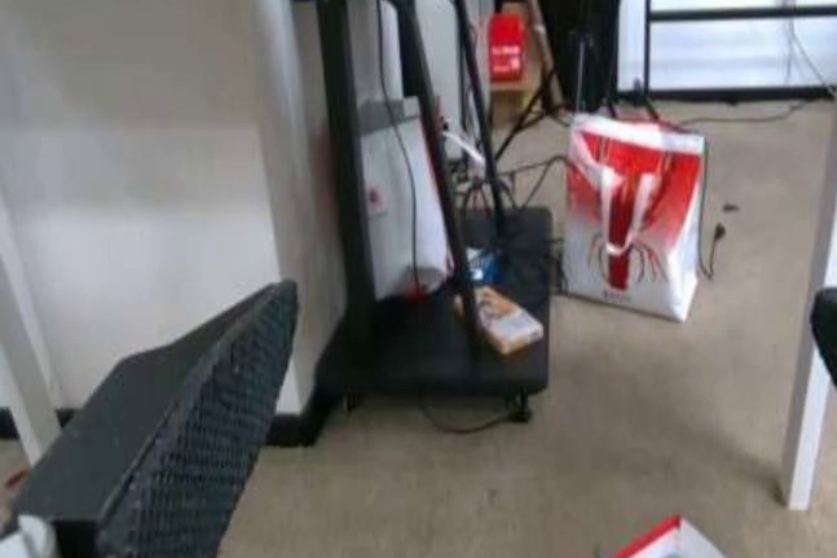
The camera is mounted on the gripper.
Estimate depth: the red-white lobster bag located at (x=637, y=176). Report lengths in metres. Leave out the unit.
1.28
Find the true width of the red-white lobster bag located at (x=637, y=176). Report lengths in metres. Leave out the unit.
0.27
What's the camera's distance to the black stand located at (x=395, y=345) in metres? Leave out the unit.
1.15
